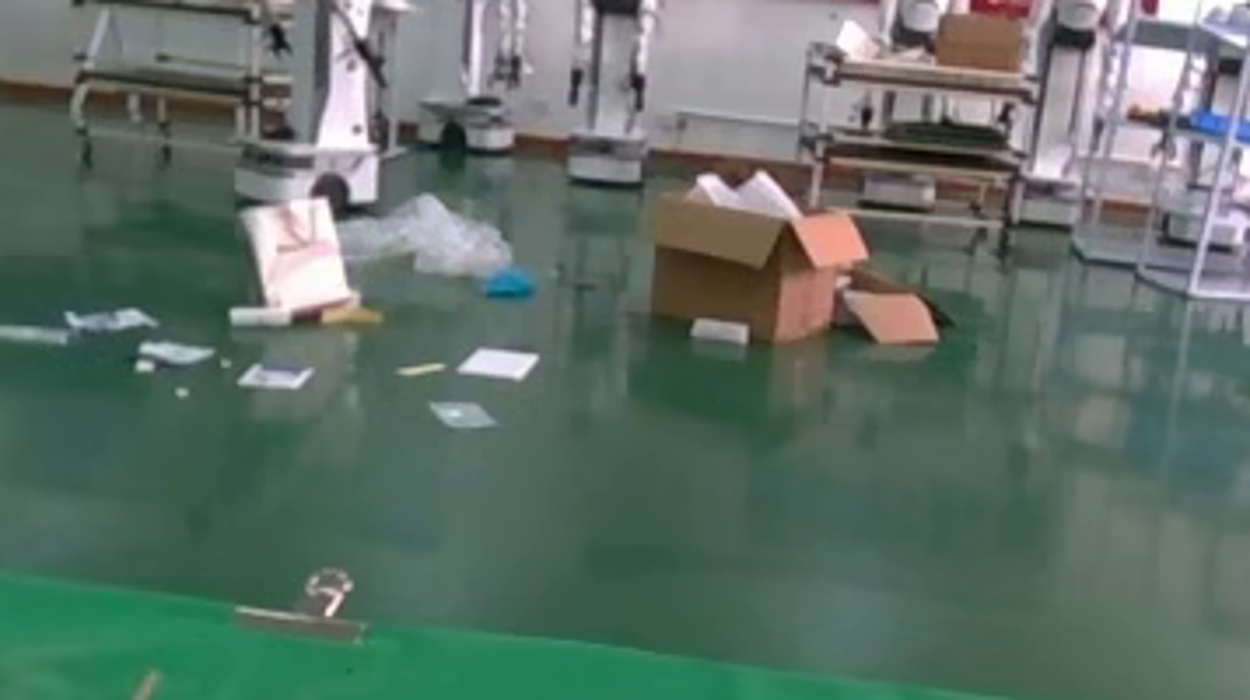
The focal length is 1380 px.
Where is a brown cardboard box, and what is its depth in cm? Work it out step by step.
Location: (730, 264)
Opposite edges: (657, 260), (834, 281)
Span in the image = √((834 − 657)² + (281 − 260)²) = 178 px
Actual span ≈ 56.6 cm
Depth = focal length × actual span / span in the image = 1380 × 56.6 / 178 = 438.8 cm
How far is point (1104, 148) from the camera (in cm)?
623.3
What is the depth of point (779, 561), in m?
3.04
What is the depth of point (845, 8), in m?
6.56
